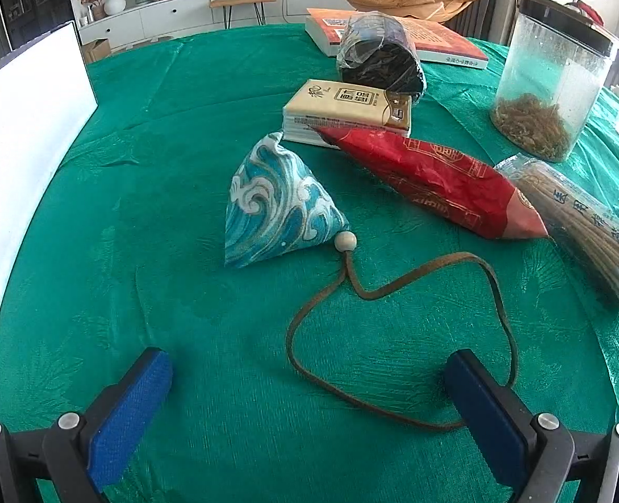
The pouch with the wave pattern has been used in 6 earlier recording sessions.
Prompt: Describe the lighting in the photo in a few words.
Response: Bright and fairly even

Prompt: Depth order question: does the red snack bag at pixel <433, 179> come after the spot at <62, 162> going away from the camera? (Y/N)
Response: N.

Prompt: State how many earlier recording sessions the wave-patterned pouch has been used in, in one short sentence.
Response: It has been used in 6 earlier recording sessions.

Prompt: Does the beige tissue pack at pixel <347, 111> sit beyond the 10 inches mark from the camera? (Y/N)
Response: N.

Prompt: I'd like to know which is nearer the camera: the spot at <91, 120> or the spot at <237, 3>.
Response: The spot at <91, 120>, it seems.

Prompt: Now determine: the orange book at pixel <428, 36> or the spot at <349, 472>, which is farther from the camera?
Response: The orange book at pixel <428, 36>, it's more distant.

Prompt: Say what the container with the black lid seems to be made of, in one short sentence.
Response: Its body seems to be made of clear plastic or glass.

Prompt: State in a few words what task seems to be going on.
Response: Gripper handling items on a table

